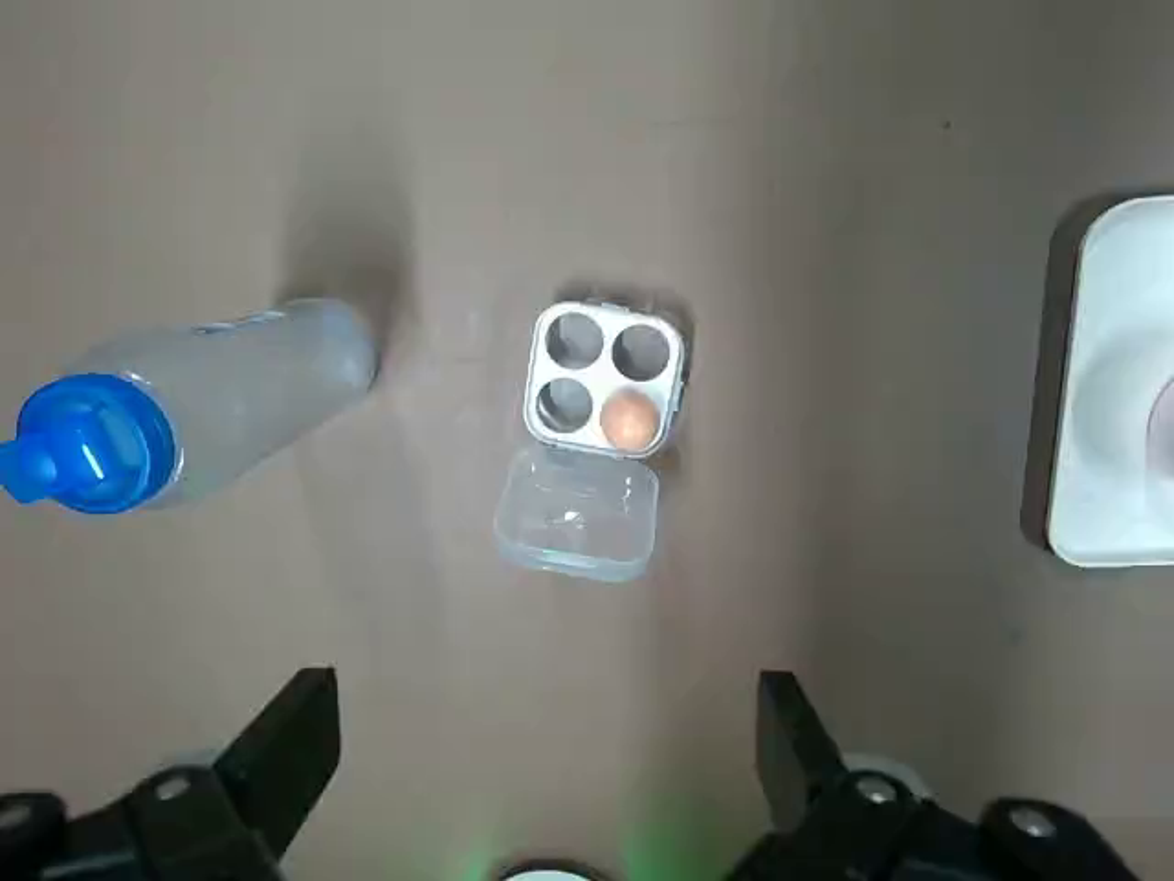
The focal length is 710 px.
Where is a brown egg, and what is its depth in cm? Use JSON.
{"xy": [630, 417], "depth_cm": 48.5}
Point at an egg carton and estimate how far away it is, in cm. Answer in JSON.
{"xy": [593, 349], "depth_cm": 51.2}
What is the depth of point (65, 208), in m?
0.521
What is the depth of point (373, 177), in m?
0.502
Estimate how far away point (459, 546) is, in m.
0.579
